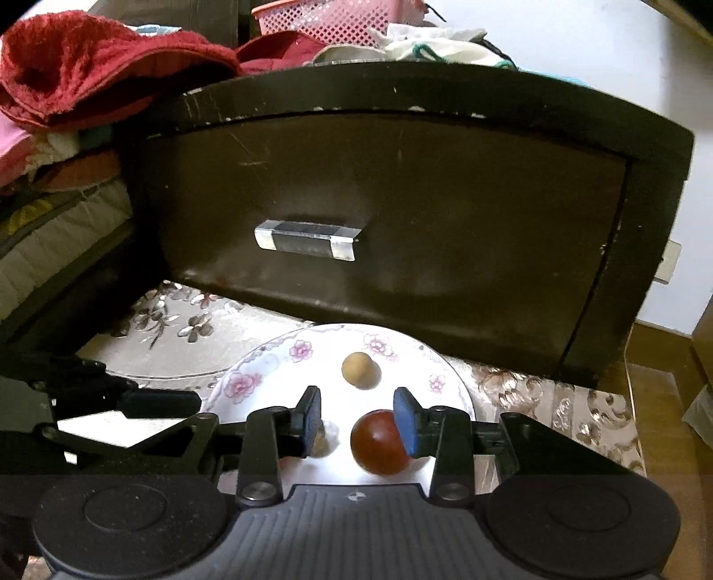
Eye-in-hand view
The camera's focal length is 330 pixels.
Q: Estimate how far from the lens the surface at (259, 249) is.
Options: 25 inches | 5 inches | 2 inches | 12 inches
A: 12 inches
Q: Taking depth into account, what's the distance between the surface at (553, 122) and the surface at (259, 249)?
Options: 16 inches | 4 inches | 6 inches | 10 inches
A: 10 inches
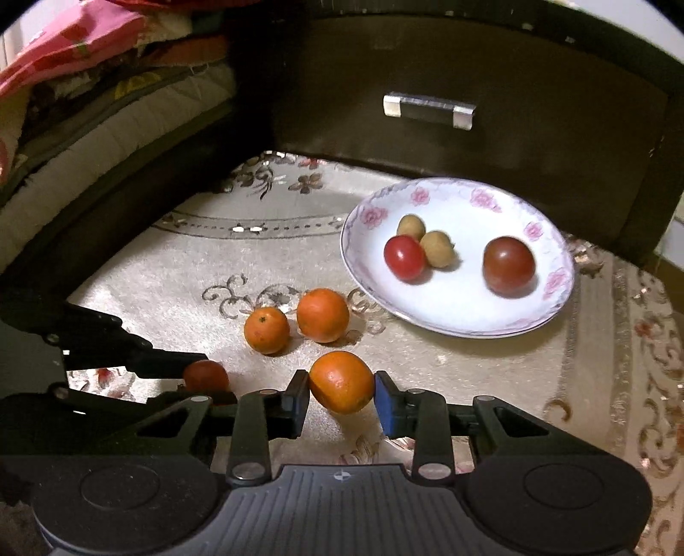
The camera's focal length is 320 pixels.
Q: Estimate how far from the lens the surface at (459, 371) is.
Options: 7 inches | 4 inches
A: 7 inches
Q: Taking depth into account, what's the distance between the surface at (289, 294) and the surface at (432, 167)?
Options: 8 inches | 13 inches | 5 inches | 23 inches
A: 8 inches
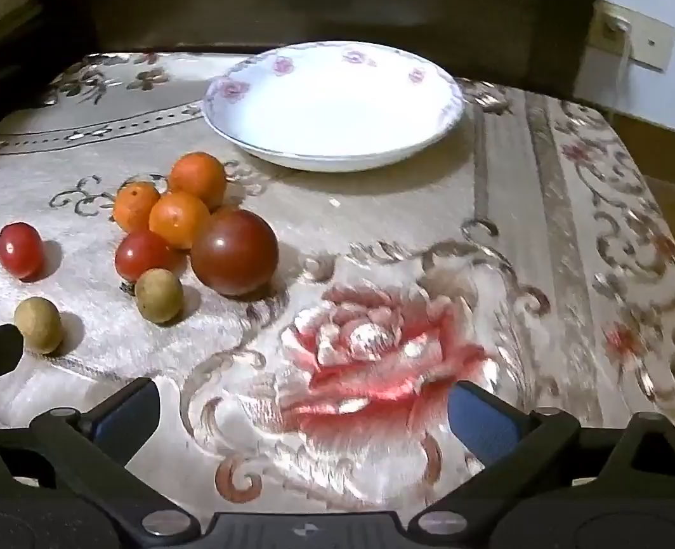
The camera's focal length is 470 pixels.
Q: Estimate how far from the lens the surface at (644, 184) is.
Options: 2 inches | 7 inches | 12 inches | 4 inches
A: 12 inches
Q: Taking depth into account, what's the distance between the surface at (250, 468) and the surface at (48, 322)?
Options: 1 inch | 5 inches | 8 inches | 3 inches
A: 5 inches
